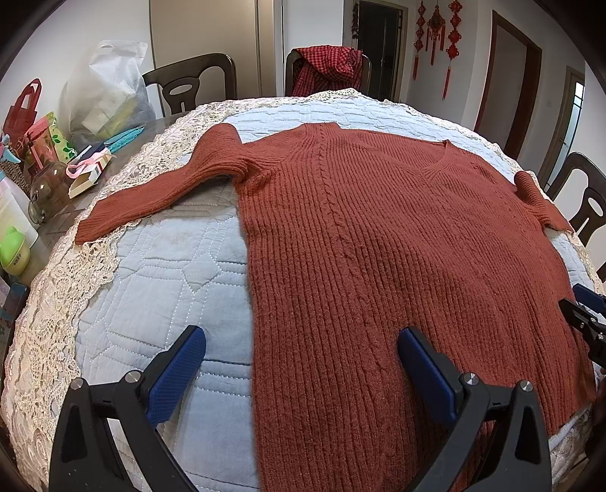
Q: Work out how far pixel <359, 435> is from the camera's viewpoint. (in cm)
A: 7.3 centimetres
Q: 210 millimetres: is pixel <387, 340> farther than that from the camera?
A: no
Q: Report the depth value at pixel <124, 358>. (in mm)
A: 95 millimetres
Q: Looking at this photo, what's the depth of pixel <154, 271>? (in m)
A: 0.135 metres
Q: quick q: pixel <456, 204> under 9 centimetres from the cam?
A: no
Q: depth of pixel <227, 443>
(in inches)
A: 3.0 inches
